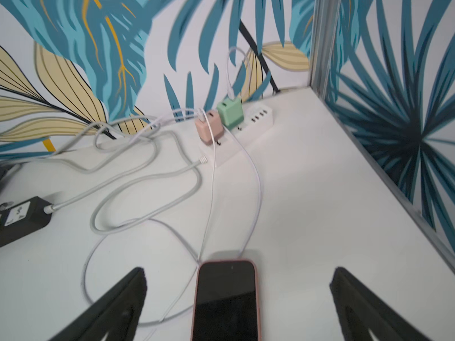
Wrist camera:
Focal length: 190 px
Which side of the fingers is the pink-cased phone at pixel (243, 259) on, and how far over? (Unit: centimetres) right: 0.5 cm
How far forward, along the gripper's axis, is the pink-cased phone at pixel (243, 259) from the tips of the jaws? (Unit: centimetres) about 10.8 cm
